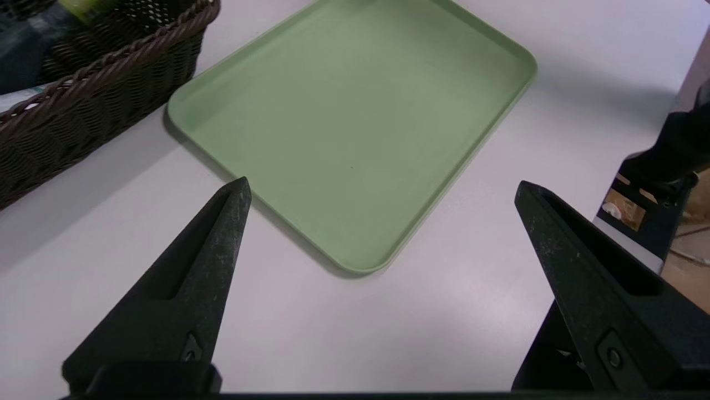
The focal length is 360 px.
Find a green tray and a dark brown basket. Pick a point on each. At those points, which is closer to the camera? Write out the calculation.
Green tray: at (348, 111), depth ~ 38.9 cm
Dark brown basket: at (107, 90), depth ~ 27.2 cm
Compare the depths: 27.2 < 38.9
Answer: dark brown basket
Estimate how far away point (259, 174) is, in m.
0.341
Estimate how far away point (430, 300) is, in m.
0.315
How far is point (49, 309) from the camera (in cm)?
26.9
